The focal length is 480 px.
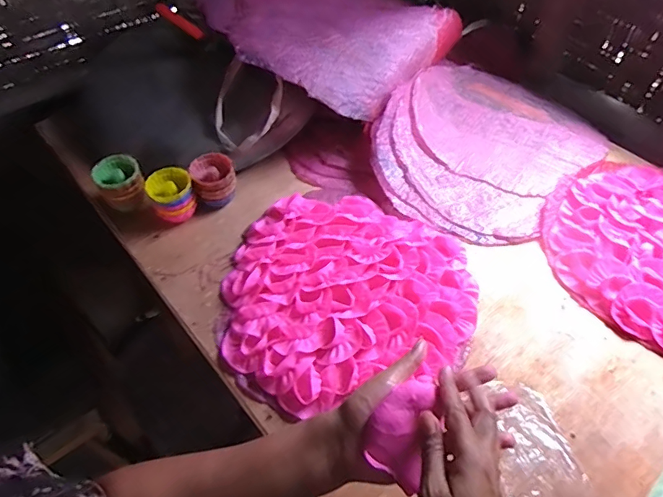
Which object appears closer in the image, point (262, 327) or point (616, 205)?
point (262, 327)

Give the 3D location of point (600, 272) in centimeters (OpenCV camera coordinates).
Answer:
(35.9, 3.1, 63.9)

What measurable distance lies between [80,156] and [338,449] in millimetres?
695

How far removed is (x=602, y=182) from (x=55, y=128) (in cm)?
93.4

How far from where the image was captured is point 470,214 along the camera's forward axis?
72.4 centimetres

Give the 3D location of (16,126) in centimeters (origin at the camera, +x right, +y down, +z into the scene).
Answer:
(-64.4, -25.0, 98.4)

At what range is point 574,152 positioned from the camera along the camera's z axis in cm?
79.1

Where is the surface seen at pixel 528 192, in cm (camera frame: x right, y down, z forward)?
(30.9, -8.8, 74.8)

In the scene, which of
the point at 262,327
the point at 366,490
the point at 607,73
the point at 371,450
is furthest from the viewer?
the point at 607,73

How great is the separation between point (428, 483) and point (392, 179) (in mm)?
486

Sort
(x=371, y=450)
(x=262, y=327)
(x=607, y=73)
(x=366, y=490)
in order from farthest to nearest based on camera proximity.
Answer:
(x=607, y=73), (x=262, y=327), (x=366, y=490), (x=371, y=450)

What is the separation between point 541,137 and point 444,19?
28.0 cm

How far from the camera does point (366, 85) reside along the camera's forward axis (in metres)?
0.770

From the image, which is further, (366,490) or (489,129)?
(489,129)

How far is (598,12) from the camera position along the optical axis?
88.7 centimetres

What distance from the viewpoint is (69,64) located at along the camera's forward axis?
1.191m

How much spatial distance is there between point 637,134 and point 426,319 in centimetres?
69.2

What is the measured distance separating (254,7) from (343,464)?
2.556 feet

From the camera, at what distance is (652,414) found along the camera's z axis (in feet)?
1.825

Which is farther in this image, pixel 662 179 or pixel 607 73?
pixel 607 73

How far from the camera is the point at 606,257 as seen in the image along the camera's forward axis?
2.158 ft

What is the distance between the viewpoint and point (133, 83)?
2.863 ft

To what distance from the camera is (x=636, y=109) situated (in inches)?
37.08
